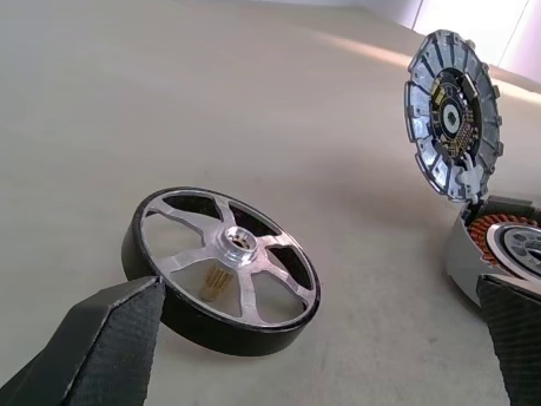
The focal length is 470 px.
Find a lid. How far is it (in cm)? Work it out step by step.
Location: (452, 96)
Edges: (449, 30), (457, 201)
Size in the image = √((457 - 449)² + (201 - 30)²) = 171 px
Actual size ≈ 9.1 cm
Distance = focal length × actual size / size in the image = 470 × 9.1 / 171 = 25.0 cm
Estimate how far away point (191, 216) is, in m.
0.190
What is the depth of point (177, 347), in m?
0.175
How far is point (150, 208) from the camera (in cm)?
18.1
